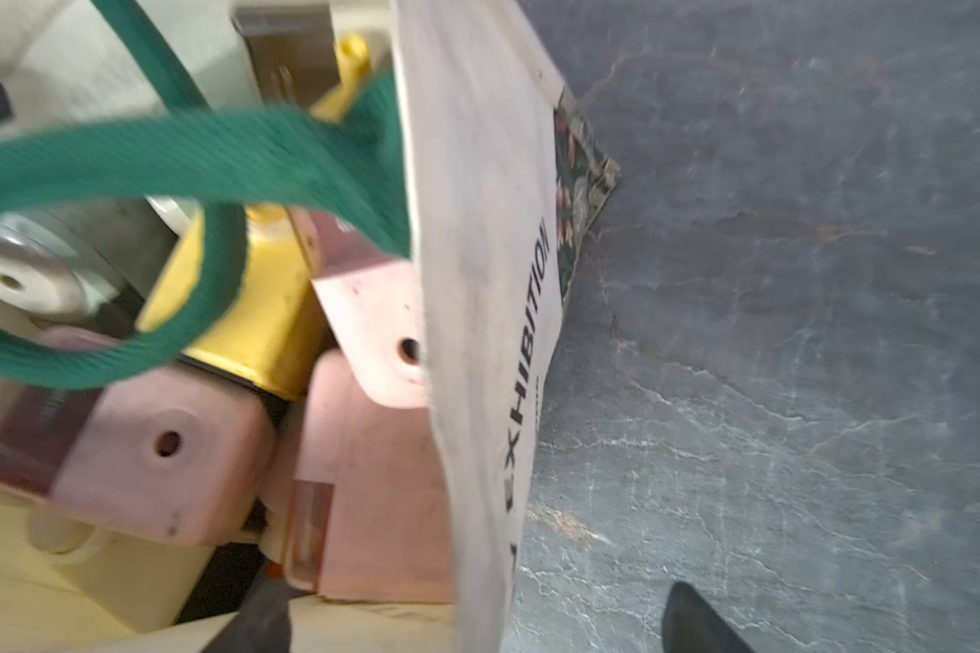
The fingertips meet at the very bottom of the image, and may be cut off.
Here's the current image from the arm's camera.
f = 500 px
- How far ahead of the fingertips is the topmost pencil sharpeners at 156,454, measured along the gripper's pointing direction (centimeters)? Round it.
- 6 cm ahead.
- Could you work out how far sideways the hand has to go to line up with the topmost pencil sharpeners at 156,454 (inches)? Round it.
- Close to 4 in left.
